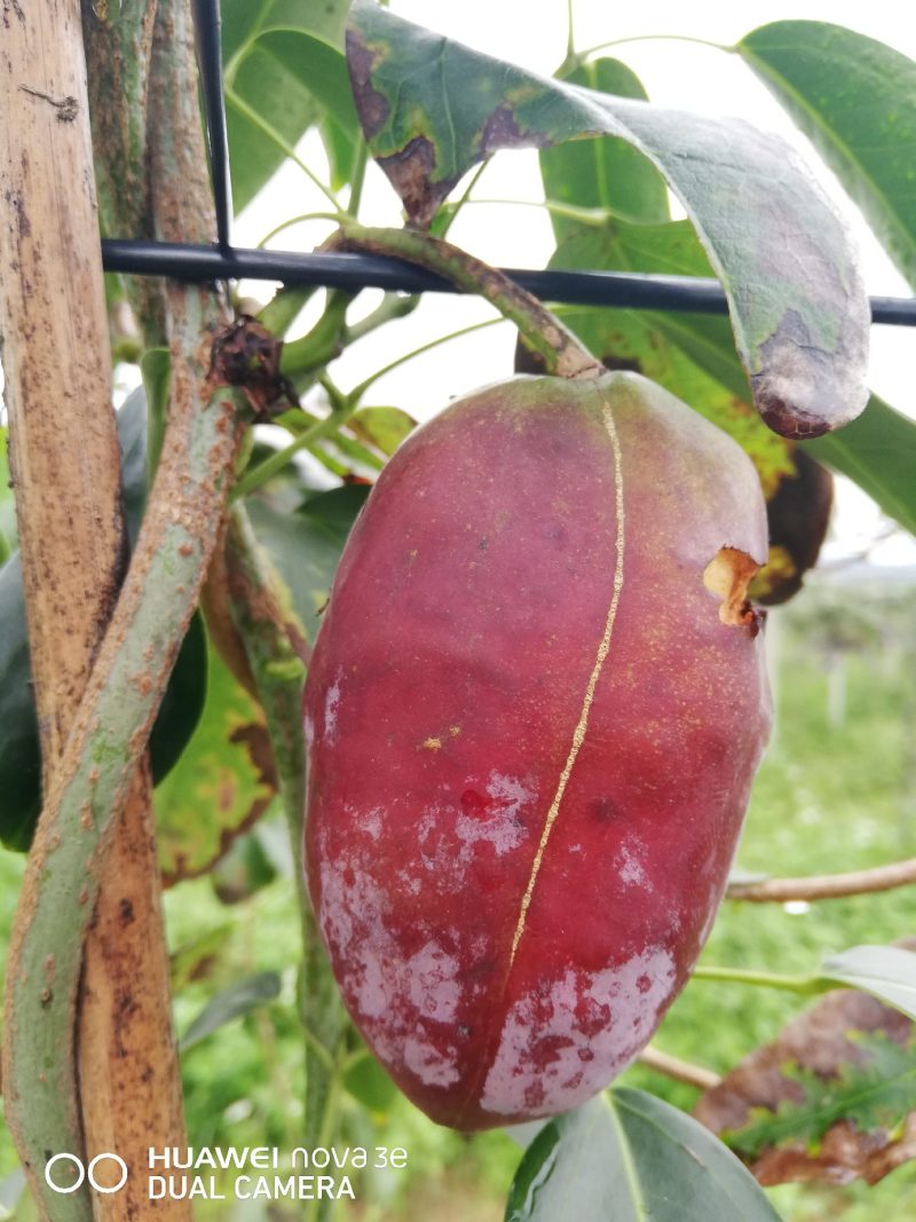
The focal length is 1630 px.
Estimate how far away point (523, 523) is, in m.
0.239
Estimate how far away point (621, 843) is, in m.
0.233
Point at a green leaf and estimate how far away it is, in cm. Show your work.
Position in the image: (670, 333)
Edges: (584, 226), (782, 478)
Size in the image = sqrt((782 - 584)**2 + (478 - 226)**2) = 320 px
True size ~ 6.6 cm
Depth = focal length * true size / size in the image = 1630 * 6.6 / 320 = 33.6 cm
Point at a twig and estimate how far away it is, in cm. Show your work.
Position in the image: (483, 285)
Edges: (345, 219), (603, 368)
Size in the image = sqrt((603 - 345)**2 + (368 - 219)**2) = 298 px
True size ~ 4.6 cm
Depth = focal length * true size / size in the image = 1630 * 4.6 / 298 = 25.2 cm
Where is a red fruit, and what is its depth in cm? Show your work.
Position in the image: (531, 740)
Edges: (471, 1125), (599, 379)
Size in the image = sqrt((599 - 471)**2 + (1125 - 379)**2) = 757 px
True size ~ 11.0 cm
Depth = focal length * true size / size in the image = 1630 * 11.0 / 757 = 23.7 cm
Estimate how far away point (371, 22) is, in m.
0.238
